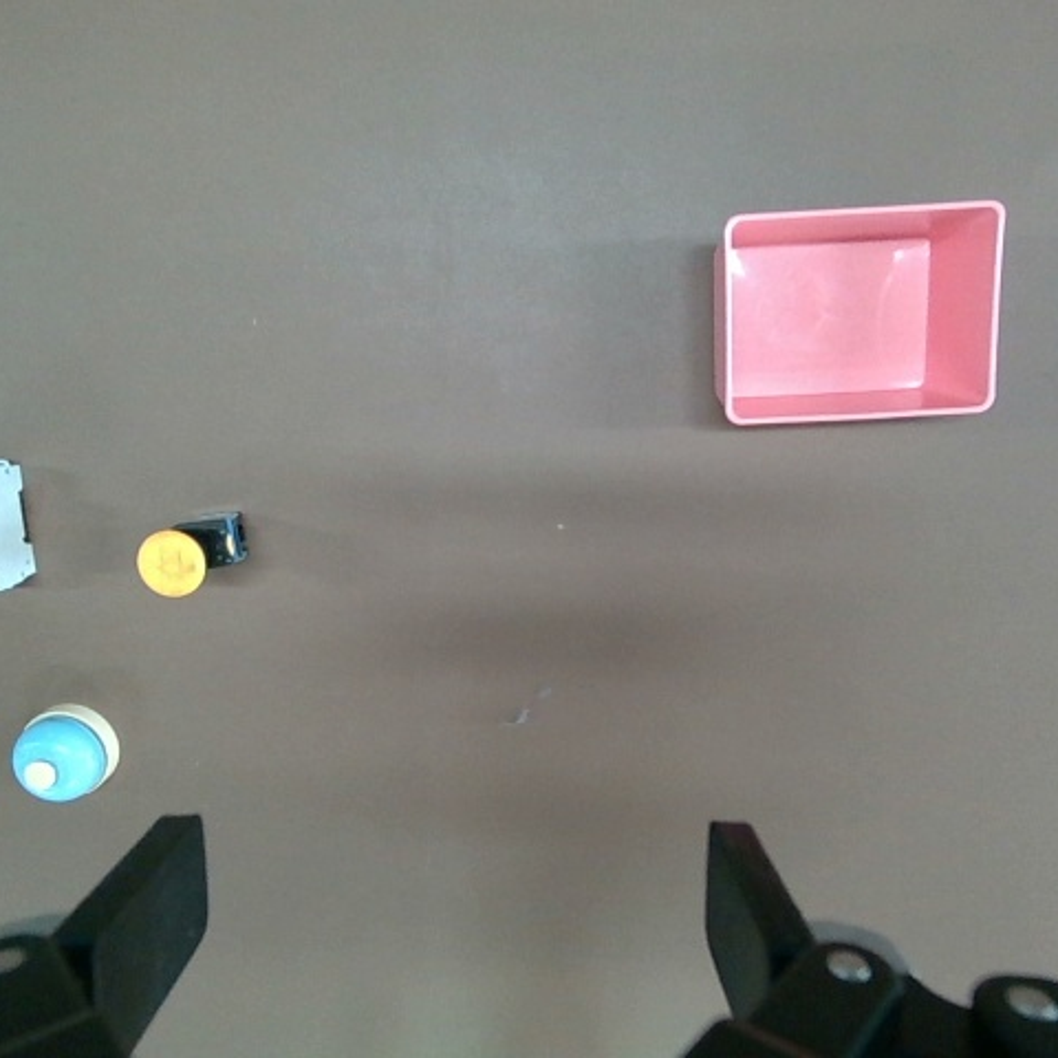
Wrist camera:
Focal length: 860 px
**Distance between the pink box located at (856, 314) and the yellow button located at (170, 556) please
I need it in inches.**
about 16.9 in

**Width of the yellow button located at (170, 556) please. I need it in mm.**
about 40 mm

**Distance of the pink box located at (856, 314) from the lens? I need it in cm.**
about 51.5 cm

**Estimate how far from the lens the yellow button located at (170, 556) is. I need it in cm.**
about 48.5 cm

